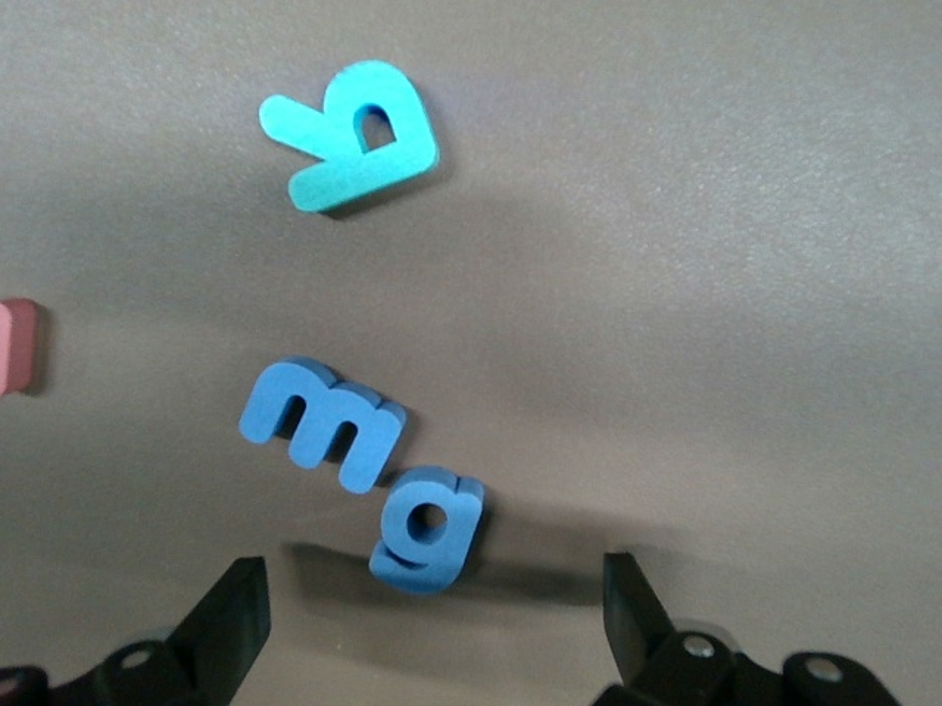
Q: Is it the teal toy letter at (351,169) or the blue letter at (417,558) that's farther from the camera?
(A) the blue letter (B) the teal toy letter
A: A
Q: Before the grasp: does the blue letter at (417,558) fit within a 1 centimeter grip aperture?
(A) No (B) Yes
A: A
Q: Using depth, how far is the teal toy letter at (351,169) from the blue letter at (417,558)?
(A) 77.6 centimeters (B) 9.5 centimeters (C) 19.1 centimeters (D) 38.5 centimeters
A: B
